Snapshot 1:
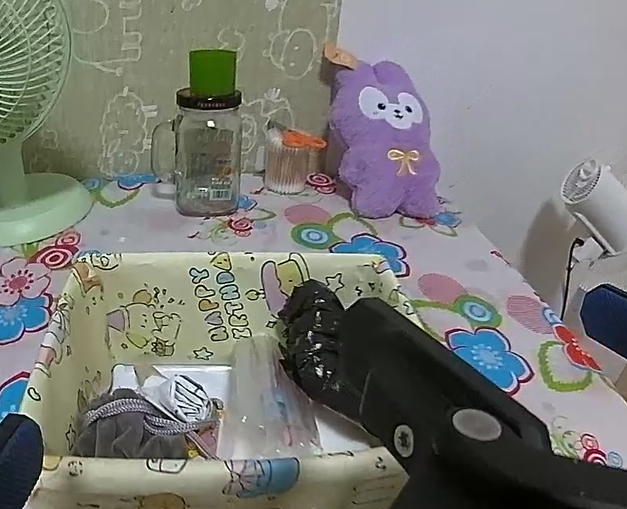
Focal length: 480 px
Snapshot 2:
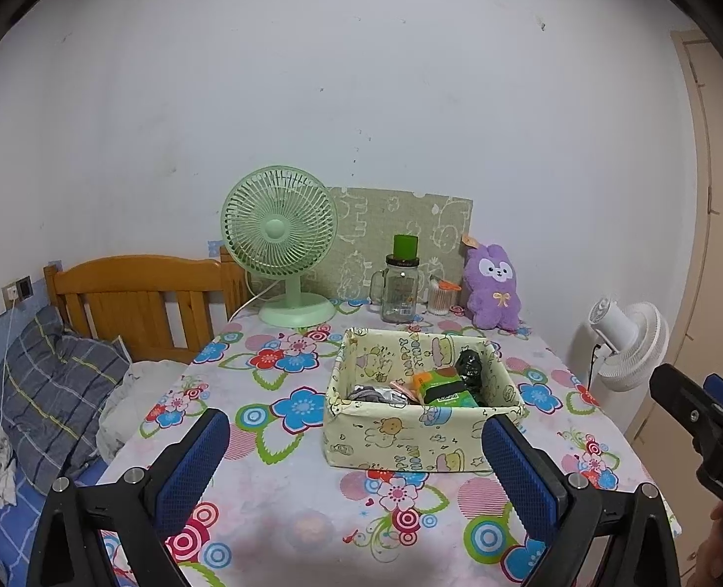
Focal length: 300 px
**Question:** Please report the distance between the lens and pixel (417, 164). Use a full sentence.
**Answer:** From the lens, pixel (417, 164) is about 26.9 inches away.

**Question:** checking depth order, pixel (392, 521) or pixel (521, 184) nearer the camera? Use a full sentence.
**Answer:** Comparing how far pixel (392, 521) and pixel (521, 184) are from the camera, the nearer is pixel (392, 521).

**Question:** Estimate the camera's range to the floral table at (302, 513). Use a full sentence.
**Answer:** The image puts the floral table at (302, 513) at a depth of 8.9 inches.

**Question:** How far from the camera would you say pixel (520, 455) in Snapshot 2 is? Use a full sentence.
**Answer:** Looking through the camera, pixel (520, 455) in Snapshot 2 is about 2.9 inches away.

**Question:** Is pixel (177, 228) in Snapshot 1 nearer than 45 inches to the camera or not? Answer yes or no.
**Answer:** Yes

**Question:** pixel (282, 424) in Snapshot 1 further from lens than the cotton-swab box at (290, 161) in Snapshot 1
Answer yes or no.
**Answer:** No

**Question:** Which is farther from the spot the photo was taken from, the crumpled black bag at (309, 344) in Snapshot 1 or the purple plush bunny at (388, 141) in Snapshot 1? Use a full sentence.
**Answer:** Comparing the purple plush bunny at (388, 141) in Snapshot 1 and the crumpled black bag at (309, 344) in Snapshot 1, the more distant object is the purple plush bunny.

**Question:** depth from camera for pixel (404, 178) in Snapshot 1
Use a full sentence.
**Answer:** The z-distance from the camera to pixel (404, 178) in Snapshot 1 is 22.7 inches.

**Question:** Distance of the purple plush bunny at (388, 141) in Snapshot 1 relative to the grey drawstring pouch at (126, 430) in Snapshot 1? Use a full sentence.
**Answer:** The Euclidean distance from the grey drawstring pouch at (126, 430) in Snapshot 1 to the purple plush bunny at (388, 141) in Snapshot 1 measures 18.5 inches.

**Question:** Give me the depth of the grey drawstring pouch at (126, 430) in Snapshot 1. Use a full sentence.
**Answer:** The grey drawstring pouch at (126, 430) in Snapshot 1 has a depth from the camera of 7.9 inches.

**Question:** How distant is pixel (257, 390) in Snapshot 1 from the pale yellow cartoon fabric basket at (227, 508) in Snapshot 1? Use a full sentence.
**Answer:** distance from the pale yellow cartoon fabric basket at (227, 508) in Snapshot 1 to pixel (257, 390) in Snapshot 1 is roughly 3.2 inches

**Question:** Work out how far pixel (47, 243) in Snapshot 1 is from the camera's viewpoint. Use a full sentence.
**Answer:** The depth at pixel (47, 243) in Snapshot 1 is 17.8 inches.

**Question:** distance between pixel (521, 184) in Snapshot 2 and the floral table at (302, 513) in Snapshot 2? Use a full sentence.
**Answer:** The floral table at (302, 513) in Snapshot 2 lies at a distance from pixel (521, 184) in Snapshot 2 of about 32.5 inches.

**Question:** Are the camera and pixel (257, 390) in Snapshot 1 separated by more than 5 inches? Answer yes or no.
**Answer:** Yes

